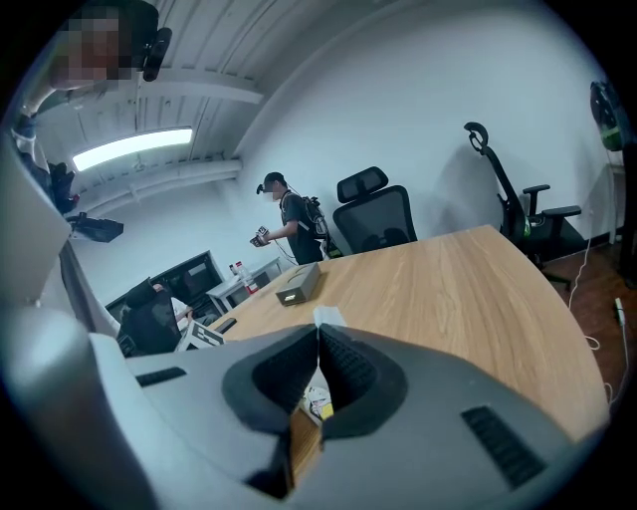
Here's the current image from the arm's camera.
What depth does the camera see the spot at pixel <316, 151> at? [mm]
1429
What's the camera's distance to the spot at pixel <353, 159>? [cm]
127.5
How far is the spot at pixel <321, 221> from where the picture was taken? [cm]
137.1
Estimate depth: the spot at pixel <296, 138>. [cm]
147.8
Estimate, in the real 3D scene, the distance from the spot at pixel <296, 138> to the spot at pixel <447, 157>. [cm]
152.1
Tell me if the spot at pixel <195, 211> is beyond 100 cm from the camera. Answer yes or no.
yes
